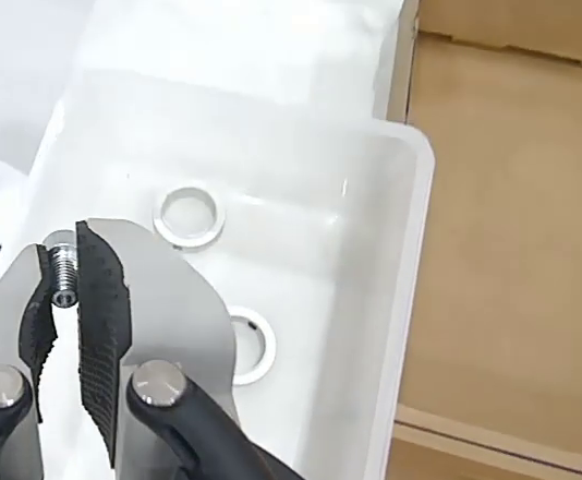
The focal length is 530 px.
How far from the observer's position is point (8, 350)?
8.4 cm

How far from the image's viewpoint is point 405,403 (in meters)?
0.351

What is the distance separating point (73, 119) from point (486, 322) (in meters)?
0.292

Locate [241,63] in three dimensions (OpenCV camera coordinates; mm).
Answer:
(-41, -137, 421)

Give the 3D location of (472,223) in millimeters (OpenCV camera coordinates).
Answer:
(115, -11, 405)

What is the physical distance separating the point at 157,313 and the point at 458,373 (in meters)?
0.304

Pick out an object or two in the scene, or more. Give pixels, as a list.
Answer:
- small threaded bolt (59, 242)
- clear bin (402, 270)

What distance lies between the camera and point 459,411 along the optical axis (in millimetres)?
356

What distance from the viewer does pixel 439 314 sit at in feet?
1.235

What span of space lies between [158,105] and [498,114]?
254 mm

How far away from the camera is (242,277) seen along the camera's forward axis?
36.0 centimetres

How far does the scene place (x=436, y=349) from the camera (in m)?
0.368

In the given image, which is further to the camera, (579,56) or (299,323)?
(579,56)

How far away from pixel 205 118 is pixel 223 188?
0.219 feet

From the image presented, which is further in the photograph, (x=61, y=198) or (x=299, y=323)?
(x=299, y=323)

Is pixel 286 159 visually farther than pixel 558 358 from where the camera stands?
No

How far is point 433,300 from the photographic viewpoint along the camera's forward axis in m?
0.379

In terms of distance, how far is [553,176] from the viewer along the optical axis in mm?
432
